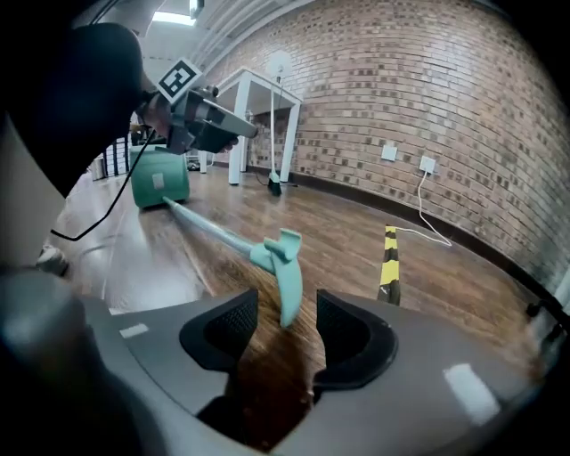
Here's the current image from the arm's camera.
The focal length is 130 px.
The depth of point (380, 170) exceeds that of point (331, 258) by 0.472 m.
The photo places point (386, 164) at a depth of 0.715 m.
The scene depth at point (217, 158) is 2.081 m.
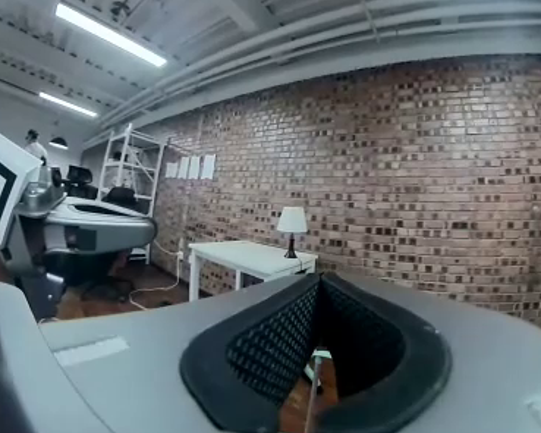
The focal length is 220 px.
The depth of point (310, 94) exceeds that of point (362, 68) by 0.314 m.
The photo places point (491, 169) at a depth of 0.985 m.
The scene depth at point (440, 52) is 1.106 m.
